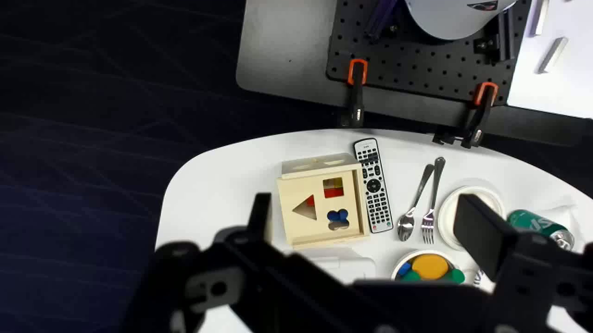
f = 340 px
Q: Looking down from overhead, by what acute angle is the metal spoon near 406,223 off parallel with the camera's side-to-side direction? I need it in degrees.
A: about 64°
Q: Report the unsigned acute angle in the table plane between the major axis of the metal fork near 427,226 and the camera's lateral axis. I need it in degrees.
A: about 85°
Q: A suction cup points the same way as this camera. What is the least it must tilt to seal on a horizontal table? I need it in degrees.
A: about 9°
